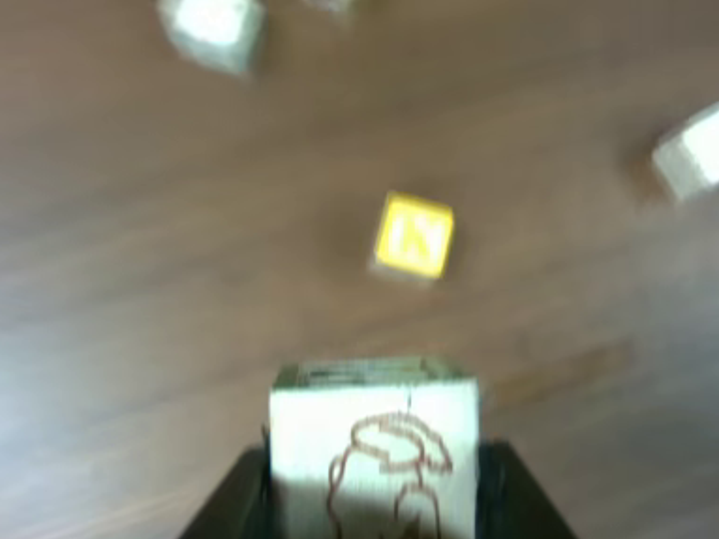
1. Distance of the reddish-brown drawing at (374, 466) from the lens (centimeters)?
Roughly 8.4cm
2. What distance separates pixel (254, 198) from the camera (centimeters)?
Roughly 29.0cm
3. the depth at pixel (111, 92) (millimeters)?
Roughly 292mm
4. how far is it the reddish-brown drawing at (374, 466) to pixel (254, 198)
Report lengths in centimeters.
Roughly 22.0cm
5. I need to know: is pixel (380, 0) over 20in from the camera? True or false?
False
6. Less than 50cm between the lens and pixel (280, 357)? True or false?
True
